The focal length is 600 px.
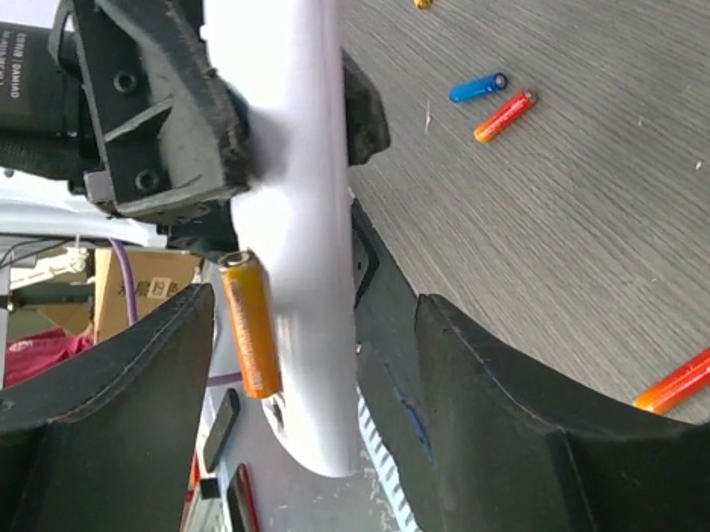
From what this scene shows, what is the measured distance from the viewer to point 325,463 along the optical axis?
0.523 feet

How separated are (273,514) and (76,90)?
504 millimetres

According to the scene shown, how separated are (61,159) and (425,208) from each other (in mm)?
232

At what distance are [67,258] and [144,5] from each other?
1.299m

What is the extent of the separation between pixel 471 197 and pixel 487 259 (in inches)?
1.62

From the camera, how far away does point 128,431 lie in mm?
84

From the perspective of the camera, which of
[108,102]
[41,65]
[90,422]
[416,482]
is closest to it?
[90,422]

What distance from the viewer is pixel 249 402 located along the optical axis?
70.0 cm

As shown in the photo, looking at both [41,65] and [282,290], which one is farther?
[41,65]

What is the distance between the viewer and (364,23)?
0.489m

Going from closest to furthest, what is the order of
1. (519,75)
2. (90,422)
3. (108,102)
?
(90,422)
(108,102)
(519,75)

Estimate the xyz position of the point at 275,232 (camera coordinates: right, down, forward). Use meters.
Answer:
(-0.017, -0.007, 0.128)

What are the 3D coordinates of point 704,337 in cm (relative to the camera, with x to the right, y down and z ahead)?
(13.4, 2.7, 23.5)

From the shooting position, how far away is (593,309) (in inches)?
11.05

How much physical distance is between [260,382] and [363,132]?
77 millimetres

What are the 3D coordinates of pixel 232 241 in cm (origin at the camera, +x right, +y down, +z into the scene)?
(-9.4, -1.9, 45.2)

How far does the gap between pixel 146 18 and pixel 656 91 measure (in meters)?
0.214

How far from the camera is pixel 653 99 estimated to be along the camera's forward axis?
0.255 meters

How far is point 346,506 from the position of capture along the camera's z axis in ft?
1.588

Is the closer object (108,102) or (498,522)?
(498,522)

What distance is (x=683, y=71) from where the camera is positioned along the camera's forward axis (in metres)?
0.243

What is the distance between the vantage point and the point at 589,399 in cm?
8.2
